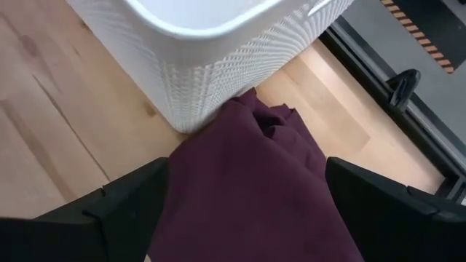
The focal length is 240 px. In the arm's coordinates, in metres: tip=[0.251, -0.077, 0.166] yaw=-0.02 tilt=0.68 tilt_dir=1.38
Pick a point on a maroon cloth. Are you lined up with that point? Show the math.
Maroon cloth: at (254, 181)
Going straight down, the gripper lands at: (227, 189)
Gap right in the picture: about 0.023 m
Gap up in the picture: about 0.006 m
Picture right, in the arm's axes = (cos(yaw), sin(yaw)) = (cos(-0.02), sin(-0.02)) = (1.000, -0.020)
Picture up, in the arm's axes = (-sin(yaw), cos(yaw)) = (0.020, 1.000)
Move = gap right * picture right + gap up * picture up = 0.023 * (1.000, -0.020) + 0.006 * (0.020, 1.000) = (0.023, 0.006) m
New position = tip + move = (0.251, -0.077) + (0.023, 0.006) = (0.274, -0.071) m
Length of the move = sqrt(0.023^2 + 0.006^2) = 0.024 m
Lined up (within 0.02 m)? 0.024 >= 0.02, so no
